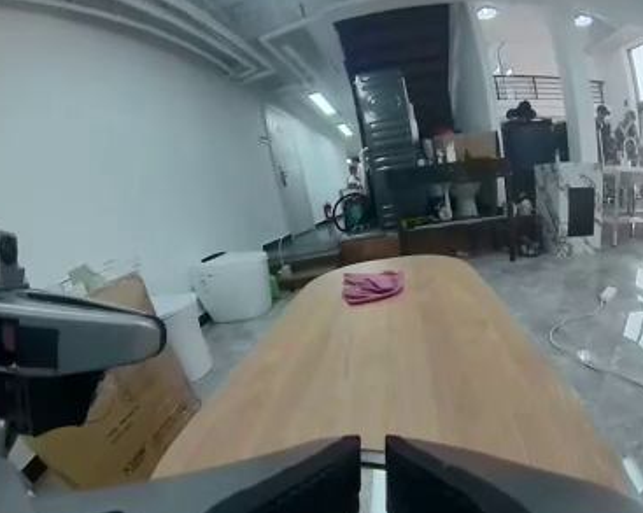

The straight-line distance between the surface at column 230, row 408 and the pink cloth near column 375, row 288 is 41 cm.
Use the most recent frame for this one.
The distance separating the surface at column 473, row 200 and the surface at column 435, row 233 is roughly 59 cm.
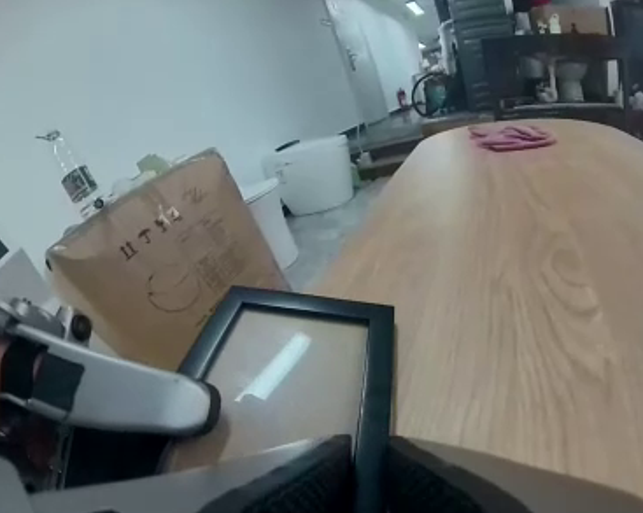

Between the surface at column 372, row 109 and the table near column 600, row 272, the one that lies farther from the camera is the surface at column 372, row 109.
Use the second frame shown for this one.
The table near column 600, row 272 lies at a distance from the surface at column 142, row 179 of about 104 cm.
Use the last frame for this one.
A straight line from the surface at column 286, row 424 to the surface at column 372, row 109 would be 425 cm long.
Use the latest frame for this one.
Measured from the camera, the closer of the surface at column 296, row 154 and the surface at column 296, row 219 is the surface at column 296, row 154.
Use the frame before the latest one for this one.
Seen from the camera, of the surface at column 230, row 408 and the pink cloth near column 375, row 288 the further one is the pink cloth near column 375, row 288.
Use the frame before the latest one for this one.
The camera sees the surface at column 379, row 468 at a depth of 19 cm.
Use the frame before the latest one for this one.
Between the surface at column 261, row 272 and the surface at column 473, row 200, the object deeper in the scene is the surface at column 473, row 200.
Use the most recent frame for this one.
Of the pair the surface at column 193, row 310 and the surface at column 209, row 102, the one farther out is the surface at column 209, row 102.
